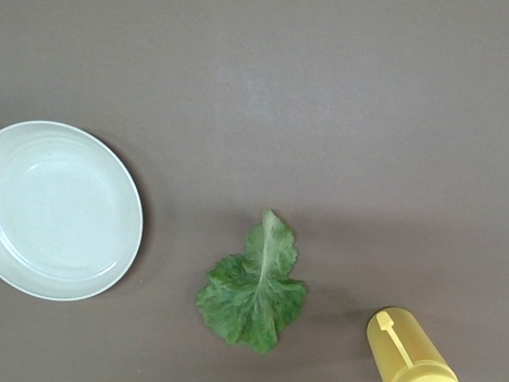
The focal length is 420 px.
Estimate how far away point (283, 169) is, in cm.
47.0
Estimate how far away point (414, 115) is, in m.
0.456
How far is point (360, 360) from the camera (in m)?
0.524
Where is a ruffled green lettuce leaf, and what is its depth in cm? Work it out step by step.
Location: (255, 290)
Opposite edges: (217, 334), (297, 249)
Apparent span = √((297 - 217)² + (334 - 249)²) = 117 px
Physical span ≈ 14.0 cm
Distance = focal length × physical span / apparent span = 420 × 14.0 / 117 = 50.3 cm
